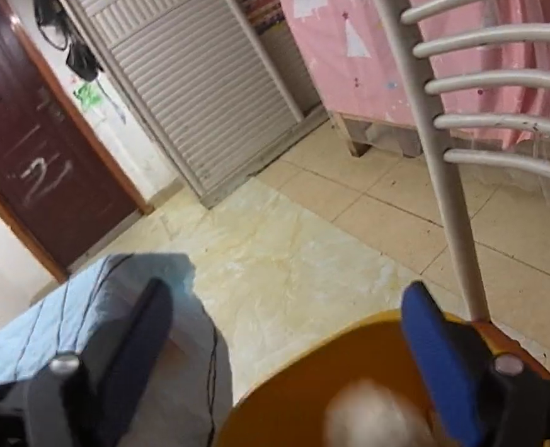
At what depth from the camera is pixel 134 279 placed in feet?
1.239

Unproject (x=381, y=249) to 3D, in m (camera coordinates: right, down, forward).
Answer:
(0.356, 0.091, 1.268)

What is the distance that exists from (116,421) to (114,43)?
1.993m

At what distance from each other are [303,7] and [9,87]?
77.85 inches

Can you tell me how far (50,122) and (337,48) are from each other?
6.325 feet

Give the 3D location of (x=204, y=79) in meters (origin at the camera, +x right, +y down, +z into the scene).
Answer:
(-0.376, -0.751, 1.925)

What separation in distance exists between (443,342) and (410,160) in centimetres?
158.7

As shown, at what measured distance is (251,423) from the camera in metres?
0.298

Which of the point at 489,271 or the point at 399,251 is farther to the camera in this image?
the point at 399,251

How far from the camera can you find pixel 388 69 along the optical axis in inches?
46.99

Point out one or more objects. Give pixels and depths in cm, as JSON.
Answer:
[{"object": "crumpled paper ball", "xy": [375, 439], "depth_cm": 32.1}]

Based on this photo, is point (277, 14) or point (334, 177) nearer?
point (334, 177)

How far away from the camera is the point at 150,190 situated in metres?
2.628

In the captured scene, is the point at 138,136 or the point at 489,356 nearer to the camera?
the point at 489,356

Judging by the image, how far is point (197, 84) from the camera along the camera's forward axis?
1916 millimetres

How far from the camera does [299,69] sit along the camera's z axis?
85.39 inches

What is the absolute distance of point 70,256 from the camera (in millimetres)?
2533

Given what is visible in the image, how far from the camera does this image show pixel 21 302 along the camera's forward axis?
90.55 inches
